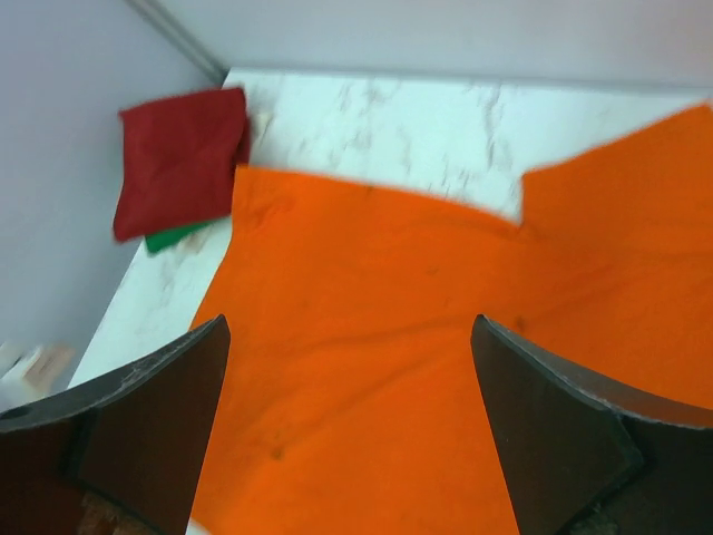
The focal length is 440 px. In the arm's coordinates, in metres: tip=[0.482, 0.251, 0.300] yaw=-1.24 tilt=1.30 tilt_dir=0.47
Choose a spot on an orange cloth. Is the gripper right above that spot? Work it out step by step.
Orange cloth: at (350, 289)
Where the gripper would land: (493, 405)
Offset right in the picture ≈ -0.140 m
Offset up in the picture ≈ 0.133 m
Picture right, in the arm's axes = (cos(yaw), sin(yaw)) = (cos(-1.24), sin(-1.24)) = (0.325, -0.946)
Picture up, in the arm's axes = (-sin(yaw), cos(yaw)) = (0.946, 0.325)
Move = offset right × picture right + offset up × picture up = -0.140 × (0.325, -0.946) + 0.133 × (0.946, 0.325) = (0.080, 0.176) m
Goal = tip + move = (0.482, 0.251) + (0.080, 0.176) = (0.562, 0.427) m
Length of the move = √(0.080² + 0.176²) = 0.193 m
Lined up (within 0.02 m)? 0.193 ≥ 0.02, so no
